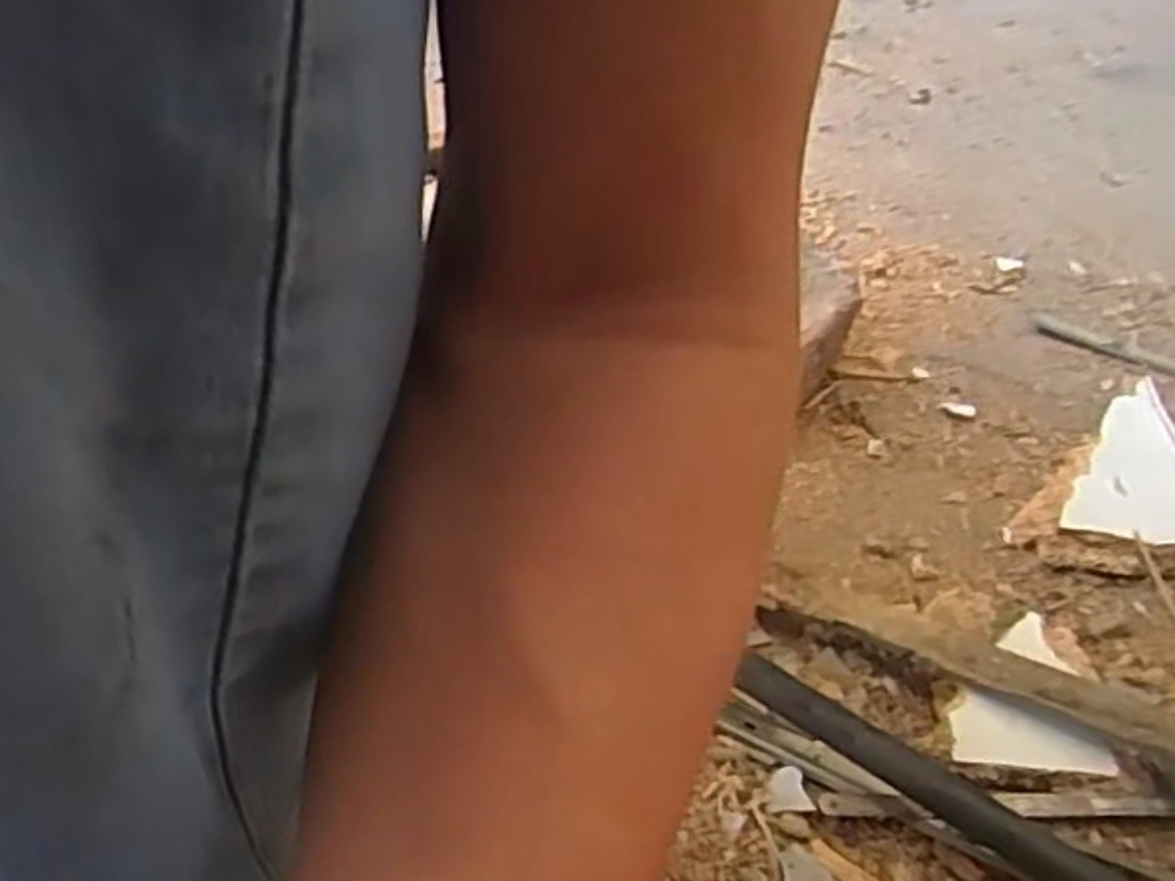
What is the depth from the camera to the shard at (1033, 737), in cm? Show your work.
Opposite edges: (948, 724), (1111, 749)
Real span across the line of sight ≈ 7.2 cm
Apparent span = √((1111 - 948)² + (749 - 724)²) = 165 px
Focal length ≈ 1120 px
Depth = focal length · real span / apparent span = 1120 · 7.2 / 165 = 48.9 cm
